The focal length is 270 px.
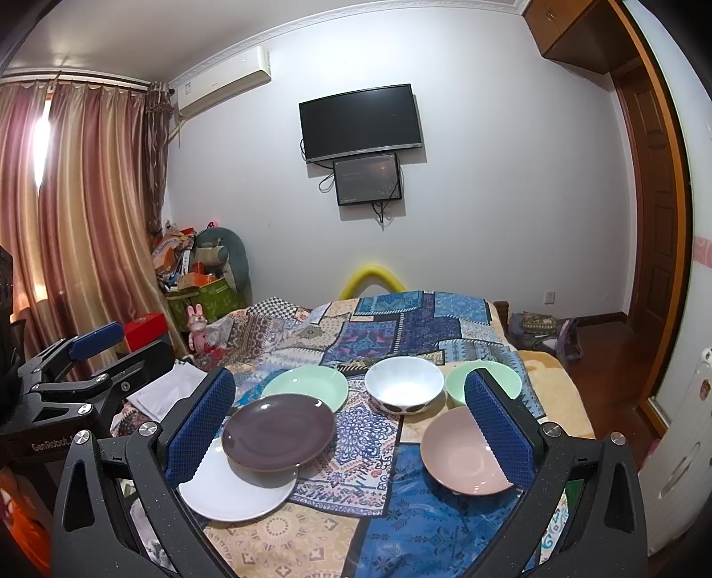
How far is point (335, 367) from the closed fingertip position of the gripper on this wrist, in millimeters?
513

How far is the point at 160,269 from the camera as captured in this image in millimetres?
1637

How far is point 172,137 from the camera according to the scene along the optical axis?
1.765 m

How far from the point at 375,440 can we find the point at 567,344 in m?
1.476

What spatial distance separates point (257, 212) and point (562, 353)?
7.106 ft

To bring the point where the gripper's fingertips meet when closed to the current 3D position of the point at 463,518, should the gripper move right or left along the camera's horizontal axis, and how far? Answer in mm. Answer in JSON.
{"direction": "right", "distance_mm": 138}

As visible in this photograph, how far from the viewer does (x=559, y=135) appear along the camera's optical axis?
118.1 cm

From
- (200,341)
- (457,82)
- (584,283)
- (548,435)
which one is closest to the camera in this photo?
(548,435)

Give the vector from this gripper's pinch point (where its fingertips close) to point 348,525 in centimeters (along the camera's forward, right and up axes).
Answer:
(11.8, -0.1, -24.3)

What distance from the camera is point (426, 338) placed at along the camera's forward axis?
76.9 centimetres

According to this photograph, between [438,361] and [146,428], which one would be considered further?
[438,361]

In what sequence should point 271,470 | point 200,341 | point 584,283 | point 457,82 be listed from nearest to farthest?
point 271,470 < point 200,341 < point 457,82 < point 584,283

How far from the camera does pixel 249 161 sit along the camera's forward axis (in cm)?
171.8

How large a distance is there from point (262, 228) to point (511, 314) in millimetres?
1835

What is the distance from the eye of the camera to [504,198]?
1435 millimetres

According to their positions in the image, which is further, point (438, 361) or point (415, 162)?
point (415, 162)

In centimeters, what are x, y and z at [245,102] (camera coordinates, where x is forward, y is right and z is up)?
(157.9, -76.6, 143.7)

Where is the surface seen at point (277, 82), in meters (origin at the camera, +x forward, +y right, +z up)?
(1.486, -0.509, 1.520)

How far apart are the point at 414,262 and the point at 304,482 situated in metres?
1.533

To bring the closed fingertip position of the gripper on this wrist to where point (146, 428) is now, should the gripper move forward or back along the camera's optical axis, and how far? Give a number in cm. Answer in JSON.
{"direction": "back", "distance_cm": 6.6}

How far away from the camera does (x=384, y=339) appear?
88.1 centimetres

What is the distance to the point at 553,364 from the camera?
1.405ft

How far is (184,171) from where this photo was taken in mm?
1848

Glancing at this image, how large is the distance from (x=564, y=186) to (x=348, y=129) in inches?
57.43

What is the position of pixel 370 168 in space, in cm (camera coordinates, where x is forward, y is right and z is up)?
(150.4, 13.4, 75.2)

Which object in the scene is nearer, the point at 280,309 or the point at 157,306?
the point at 280,309
